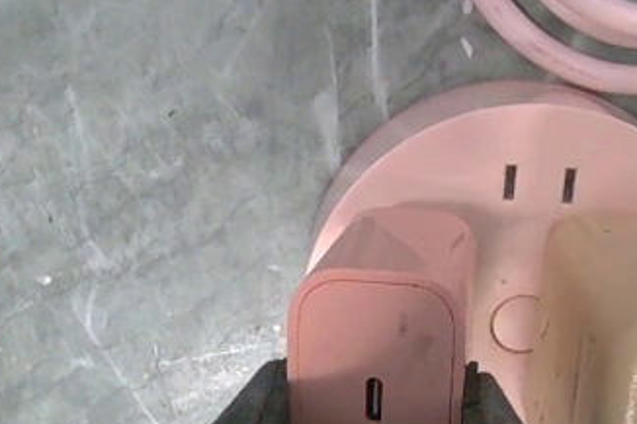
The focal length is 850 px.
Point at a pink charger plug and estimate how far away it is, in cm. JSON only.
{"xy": [378, 368], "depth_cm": 12.7}
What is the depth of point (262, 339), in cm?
22.3
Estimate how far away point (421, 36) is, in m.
0.195
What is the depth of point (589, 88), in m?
0.198
